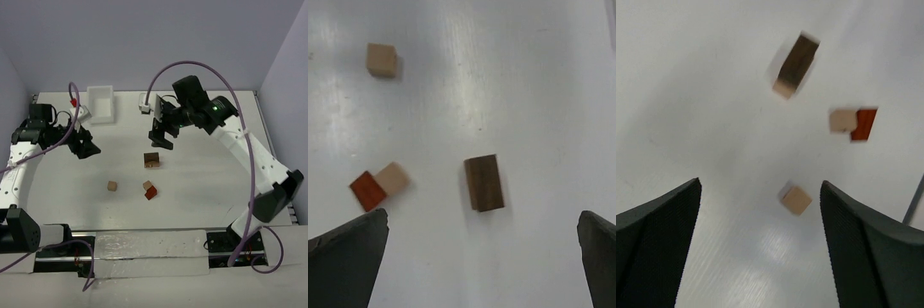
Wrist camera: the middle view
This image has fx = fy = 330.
Approach-axis distance from fingertips to the dark block at pixel column 483, row 182, please. Measure in cm.
=> The forward distance from the fingertips along the gripper's pointing direction to the dark block at pixel column 483, row 182 is 14.5 centimeters.
